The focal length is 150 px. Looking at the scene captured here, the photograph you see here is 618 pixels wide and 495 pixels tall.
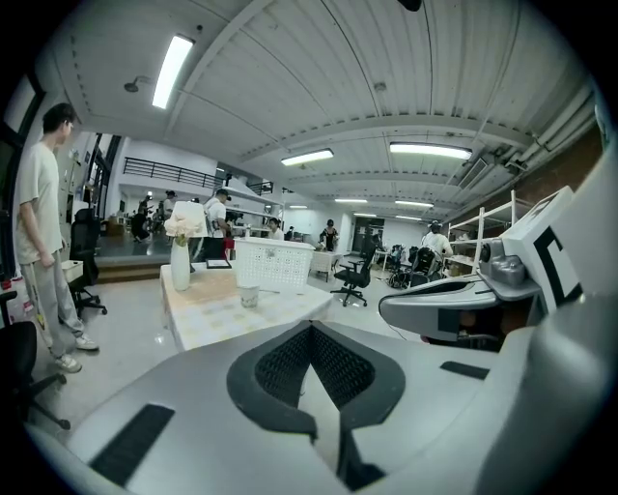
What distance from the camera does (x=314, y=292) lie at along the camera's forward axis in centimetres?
68.6

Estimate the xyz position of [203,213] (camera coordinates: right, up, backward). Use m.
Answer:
(-0.555, 0.196, -0.660)

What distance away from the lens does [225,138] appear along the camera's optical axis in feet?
7.97

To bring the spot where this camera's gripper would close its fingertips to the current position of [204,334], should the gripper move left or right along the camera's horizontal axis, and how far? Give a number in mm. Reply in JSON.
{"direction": "left", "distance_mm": 269}

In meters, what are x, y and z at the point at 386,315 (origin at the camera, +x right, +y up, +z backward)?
(0.075, -0.063, -0.125)

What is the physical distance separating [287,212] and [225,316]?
16.955 feet

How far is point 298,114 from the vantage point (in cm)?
178.0

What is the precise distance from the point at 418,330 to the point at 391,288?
389.1 centimetres

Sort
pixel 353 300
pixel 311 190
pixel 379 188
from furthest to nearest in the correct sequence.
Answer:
pixel 311 190, pixel 379 188, pixel 353 300

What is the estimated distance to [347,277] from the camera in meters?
2.29

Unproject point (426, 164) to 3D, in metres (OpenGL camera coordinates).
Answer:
(2.513, 1.830, -2.357)

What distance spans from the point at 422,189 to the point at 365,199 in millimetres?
1910

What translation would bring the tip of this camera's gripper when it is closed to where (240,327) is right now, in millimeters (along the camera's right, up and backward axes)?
(-194, -159, -244)

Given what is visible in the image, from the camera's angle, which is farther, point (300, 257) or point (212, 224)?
point (212, 224)

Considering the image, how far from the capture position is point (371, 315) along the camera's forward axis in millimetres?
2046

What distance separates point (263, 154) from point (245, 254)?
325.1 centimetres

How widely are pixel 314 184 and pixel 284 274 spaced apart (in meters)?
4.68

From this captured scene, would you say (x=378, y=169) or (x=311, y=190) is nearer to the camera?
(x=378, y=169)

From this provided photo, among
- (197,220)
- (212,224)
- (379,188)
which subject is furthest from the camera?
(379,188)

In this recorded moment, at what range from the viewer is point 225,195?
2176 mm

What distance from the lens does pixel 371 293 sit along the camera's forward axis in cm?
291.9

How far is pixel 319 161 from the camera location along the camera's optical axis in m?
3.29

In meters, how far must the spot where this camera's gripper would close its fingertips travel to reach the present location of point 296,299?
0.50

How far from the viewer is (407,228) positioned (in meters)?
4.94

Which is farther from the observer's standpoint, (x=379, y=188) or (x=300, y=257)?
(x=379, y=188)

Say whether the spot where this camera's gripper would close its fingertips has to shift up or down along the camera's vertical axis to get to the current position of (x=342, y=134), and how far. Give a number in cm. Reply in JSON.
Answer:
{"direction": "up", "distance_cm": 209.5}

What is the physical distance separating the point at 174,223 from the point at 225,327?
0.38 metres
